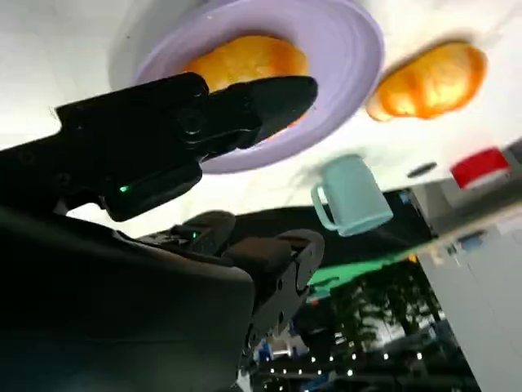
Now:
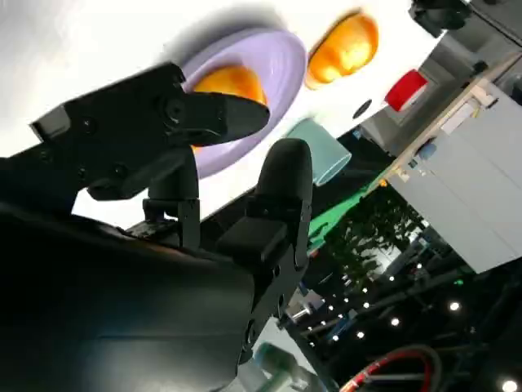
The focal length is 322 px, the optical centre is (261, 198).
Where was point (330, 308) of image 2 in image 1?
[312, 360]
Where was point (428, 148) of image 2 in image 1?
[474, 240]
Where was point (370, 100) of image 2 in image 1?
[435, 163]
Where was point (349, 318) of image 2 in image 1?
[328, 379]
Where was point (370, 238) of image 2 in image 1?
[378, 308]
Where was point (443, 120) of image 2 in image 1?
[500, 218]
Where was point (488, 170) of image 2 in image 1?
out of view
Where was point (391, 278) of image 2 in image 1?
[385, 357]
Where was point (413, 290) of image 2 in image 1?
[404, 379]
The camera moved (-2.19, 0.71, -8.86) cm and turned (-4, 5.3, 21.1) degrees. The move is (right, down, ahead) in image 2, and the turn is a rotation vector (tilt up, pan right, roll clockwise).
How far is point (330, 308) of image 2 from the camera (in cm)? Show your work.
Same point in image 1: (312, 360)
Lens distortion: small
Without the rotation = (312, 360) rotated by (4, -5.3, -21.1) degrees = (330, 308)
Parallax in x = 330 - 330 = 0 px, too small to triangulate
Estimated depth ~ 525.9 cm
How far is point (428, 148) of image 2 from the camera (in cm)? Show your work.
Same point in image 1: (474, 240)
Lens distortion: small
Without the rotation = (474, 240) rotated by (4, -5.3, -21.1) degrees = (431, 146)
Parallax in x = 431 - 428 = 3 px, too small to triangulate
Estimated depth ~ 205.7 cm
